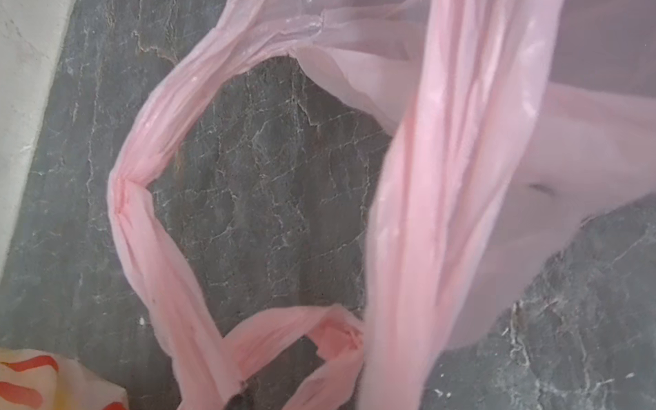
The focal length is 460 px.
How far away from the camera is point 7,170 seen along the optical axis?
381 mm

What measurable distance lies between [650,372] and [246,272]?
0.540 ft

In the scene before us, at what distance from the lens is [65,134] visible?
13.00 inches

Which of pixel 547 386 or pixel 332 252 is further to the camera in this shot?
pixel 332 252

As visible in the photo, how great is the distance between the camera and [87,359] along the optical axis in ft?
0.91

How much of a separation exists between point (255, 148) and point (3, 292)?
0.743 ft

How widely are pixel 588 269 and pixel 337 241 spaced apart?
9.9cm

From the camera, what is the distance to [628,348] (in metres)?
0.16

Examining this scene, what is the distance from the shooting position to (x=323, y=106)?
228 mm

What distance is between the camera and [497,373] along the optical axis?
6.88 inches

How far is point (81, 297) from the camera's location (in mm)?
289

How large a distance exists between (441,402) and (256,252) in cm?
10.5

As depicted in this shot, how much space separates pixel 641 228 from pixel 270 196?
0.508 feet

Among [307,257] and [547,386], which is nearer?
[547,386]

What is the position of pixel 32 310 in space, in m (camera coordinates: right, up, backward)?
(-0.196, -0.064, -0.310)

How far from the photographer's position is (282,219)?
0.752 ft

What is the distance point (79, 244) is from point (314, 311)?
0.18 m

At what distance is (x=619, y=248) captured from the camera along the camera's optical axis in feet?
0.53

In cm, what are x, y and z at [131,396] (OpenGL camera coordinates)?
(-10.5, -9.4, -25.4)

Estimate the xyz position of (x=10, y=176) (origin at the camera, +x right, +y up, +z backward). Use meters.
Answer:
(-0.267, 0.024, -0.383)
